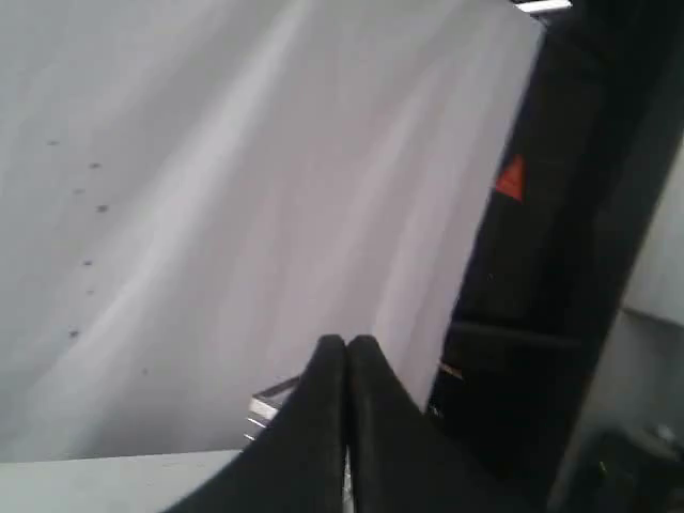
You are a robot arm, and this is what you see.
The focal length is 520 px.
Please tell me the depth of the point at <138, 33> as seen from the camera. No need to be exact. approx. 642 millimetres
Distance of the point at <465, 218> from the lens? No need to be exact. approx. 961 millimetres
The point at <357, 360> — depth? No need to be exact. approx. 101 millimetres
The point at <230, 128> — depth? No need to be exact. approx. 723 millimetres
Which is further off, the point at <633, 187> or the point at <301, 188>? the point at <633, 187>
